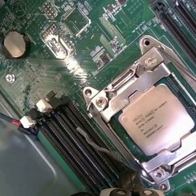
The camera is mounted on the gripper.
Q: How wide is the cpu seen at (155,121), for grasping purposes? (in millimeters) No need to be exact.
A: 43
